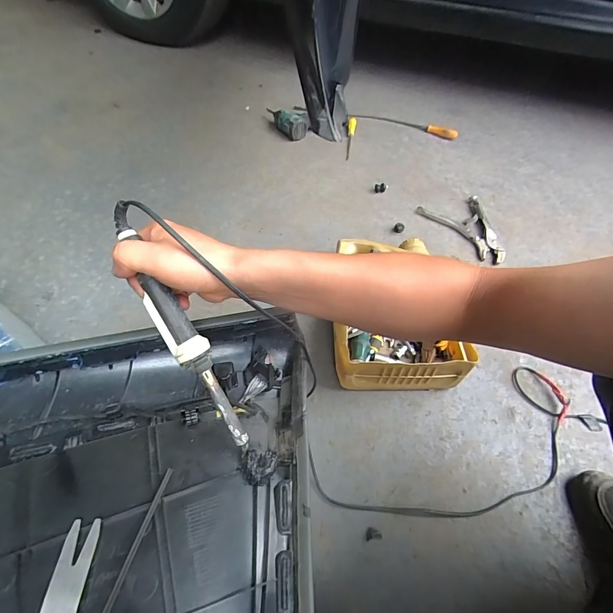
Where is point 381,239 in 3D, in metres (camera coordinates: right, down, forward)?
(0.170, -0.152, 0.796)

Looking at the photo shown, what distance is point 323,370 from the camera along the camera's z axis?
59.7 centimetres

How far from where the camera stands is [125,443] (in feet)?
1.053

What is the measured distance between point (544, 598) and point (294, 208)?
2.617ft

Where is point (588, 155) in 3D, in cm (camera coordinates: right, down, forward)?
(89.6, -48.1, 111.3)

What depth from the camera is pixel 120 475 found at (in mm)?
300

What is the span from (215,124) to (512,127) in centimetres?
101.6

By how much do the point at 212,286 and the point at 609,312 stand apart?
290 mm

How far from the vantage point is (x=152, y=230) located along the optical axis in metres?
0.300

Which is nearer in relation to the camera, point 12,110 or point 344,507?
point 344,507

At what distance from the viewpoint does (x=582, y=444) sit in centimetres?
54.9

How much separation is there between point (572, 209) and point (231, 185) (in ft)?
2.922

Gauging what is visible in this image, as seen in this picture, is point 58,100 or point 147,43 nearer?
point 58,100

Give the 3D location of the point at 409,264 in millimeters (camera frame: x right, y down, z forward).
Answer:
(100, -41, 339)

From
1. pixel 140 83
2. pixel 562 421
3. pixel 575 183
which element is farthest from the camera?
pixel 140 83

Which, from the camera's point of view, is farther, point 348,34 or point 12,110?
point 12,110

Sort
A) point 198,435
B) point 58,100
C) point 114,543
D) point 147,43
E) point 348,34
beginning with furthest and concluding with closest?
point 147,43 > point 58,100 > point 348,34 > point 198,435 > point 114,543

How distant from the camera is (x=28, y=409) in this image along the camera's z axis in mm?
339

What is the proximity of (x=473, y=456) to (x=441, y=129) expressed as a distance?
39.18 inches

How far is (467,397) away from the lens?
583mm

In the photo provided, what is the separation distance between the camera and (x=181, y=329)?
30.4 centimetres

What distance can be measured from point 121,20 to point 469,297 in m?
1.798

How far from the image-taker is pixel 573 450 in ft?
1.786
